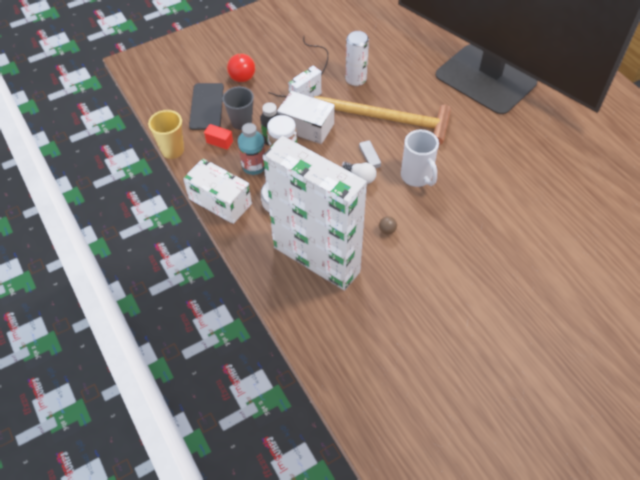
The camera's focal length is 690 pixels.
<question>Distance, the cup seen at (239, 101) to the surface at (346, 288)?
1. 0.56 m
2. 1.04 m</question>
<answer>1. 0.56 m</answer>
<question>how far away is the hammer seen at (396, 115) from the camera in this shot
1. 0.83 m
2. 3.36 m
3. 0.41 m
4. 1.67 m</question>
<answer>4. 1.67 m</answer>
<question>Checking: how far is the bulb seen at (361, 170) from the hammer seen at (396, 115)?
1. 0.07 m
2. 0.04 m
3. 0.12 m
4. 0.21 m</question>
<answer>4. 0.21 m</answer>
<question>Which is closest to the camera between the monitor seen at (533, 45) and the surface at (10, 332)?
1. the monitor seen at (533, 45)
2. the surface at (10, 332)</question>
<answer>1. the monitor seen at (533, 45)</answer>
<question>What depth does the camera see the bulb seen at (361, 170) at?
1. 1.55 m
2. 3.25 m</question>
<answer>1. 1.55 m</answer>
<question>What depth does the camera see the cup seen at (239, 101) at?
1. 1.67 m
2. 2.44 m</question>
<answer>1. 1.67 m</answer>
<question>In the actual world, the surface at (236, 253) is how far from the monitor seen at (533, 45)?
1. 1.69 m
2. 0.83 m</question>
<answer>2. 0.83 m</answer>
